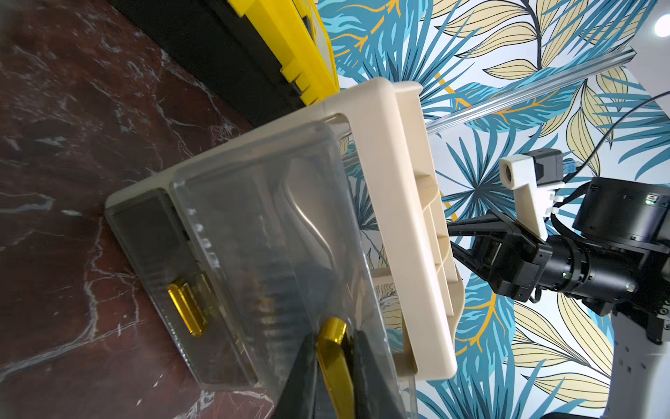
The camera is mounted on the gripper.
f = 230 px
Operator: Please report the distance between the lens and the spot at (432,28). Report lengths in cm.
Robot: 56.0 cm
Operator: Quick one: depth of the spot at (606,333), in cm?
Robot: 56.0 cm
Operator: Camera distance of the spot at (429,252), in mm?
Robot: 167 mm
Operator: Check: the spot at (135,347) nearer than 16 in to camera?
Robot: yes
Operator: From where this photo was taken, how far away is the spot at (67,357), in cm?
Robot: 17.0 cm
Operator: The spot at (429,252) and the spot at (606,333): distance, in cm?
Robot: 74.7 cm
